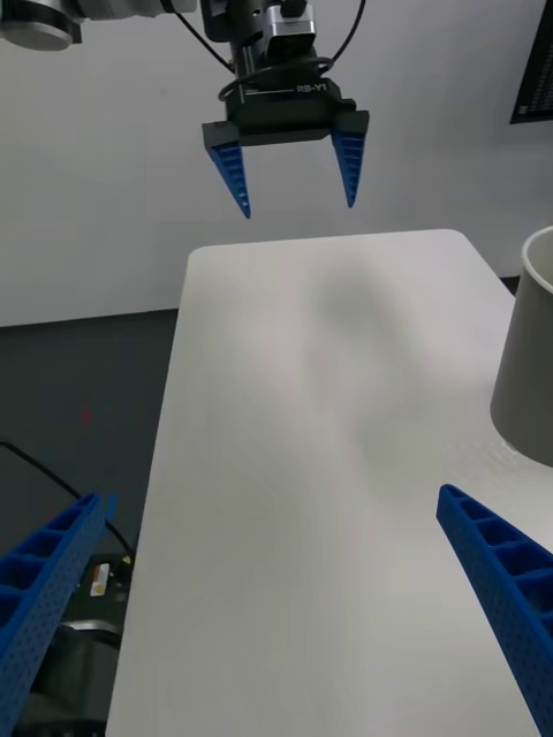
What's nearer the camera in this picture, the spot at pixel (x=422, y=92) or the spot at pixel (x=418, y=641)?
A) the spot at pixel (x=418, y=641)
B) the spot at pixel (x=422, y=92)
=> A) the spot at pixel (x=418, y=641)
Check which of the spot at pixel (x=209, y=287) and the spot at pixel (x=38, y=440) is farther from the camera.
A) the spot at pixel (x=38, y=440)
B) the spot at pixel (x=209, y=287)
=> A) the spot at pixel (x=38, y=440)
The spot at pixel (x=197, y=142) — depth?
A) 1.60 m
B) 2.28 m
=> A) 1.60 m
